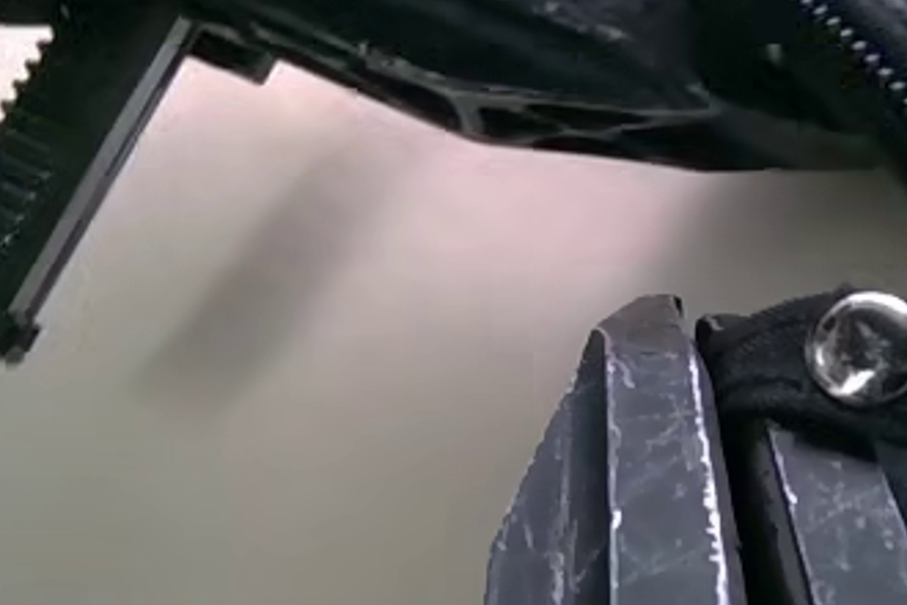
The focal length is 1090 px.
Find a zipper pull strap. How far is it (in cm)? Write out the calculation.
Position in the image: (886, 364)
Edge pixels: (849, 447), (880, 293)
Size in pixels = √((880 − 849)² + (447 − 293)²) = 157 px
Real size ≈ 1.1 cm
Distance = focal length × real size ÷ size in pixels = 1090 × 1.1 ÷ 157 = 7.6 cm
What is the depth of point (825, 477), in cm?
7.0
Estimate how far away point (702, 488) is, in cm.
6.8
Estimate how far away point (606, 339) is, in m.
0.082
